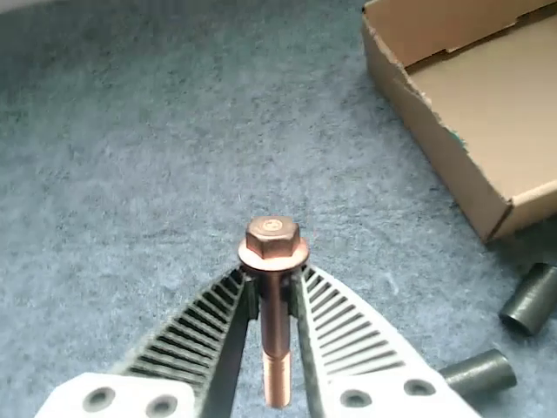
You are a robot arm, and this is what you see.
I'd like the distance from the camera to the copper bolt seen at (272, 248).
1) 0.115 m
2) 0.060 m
1
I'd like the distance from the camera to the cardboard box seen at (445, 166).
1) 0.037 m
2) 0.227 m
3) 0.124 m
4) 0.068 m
2
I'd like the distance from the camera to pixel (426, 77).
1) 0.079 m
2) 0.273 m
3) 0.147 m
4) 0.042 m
2
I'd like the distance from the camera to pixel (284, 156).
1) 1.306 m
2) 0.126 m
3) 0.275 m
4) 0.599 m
3
